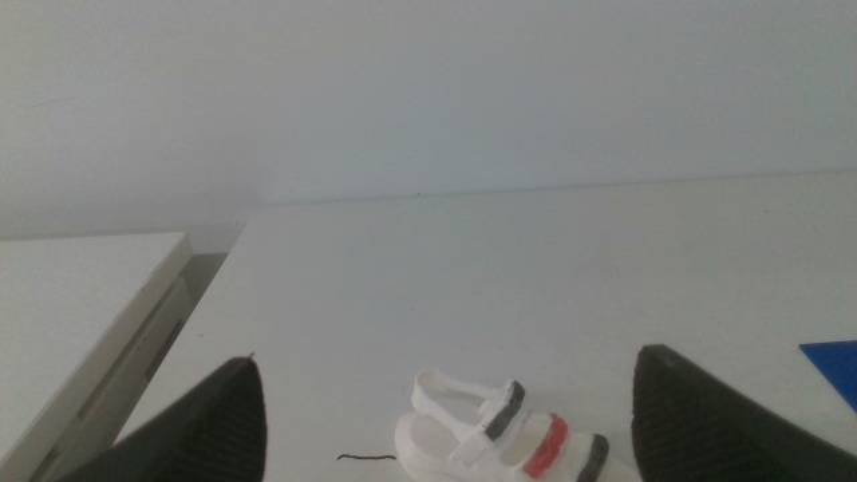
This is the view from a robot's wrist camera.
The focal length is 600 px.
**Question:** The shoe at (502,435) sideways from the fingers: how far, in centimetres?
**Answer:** 3.0 cm right

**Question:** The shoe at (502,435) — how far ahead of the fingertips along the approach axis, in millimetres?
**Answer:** 133 mm

